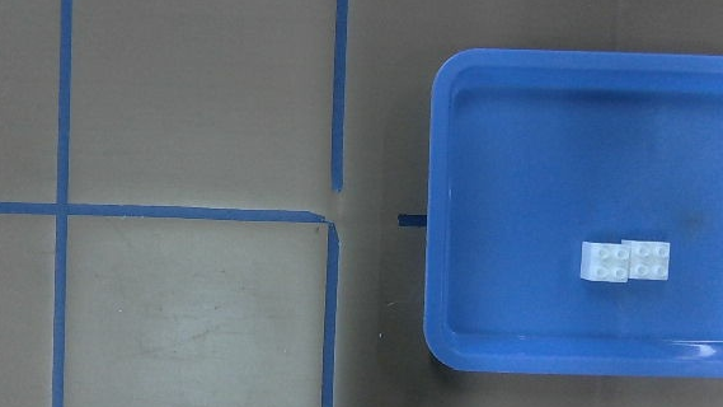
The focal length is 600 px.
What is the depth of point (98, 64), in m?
0.501
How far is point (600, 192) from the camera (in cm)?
51.0
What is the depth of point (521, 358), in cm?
47.2
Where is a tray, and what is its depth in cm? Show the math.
Location: (436, 233)
Edge pixels: (572, 374), (580, 53)
Size in the image = √((580 - 572)² + (374 - 53)²) = 321 px
True size ≈ 25.4 cm
Depth = focal length × true size / size in the image = 600 × 25.4 / 321 = 47.5 cm
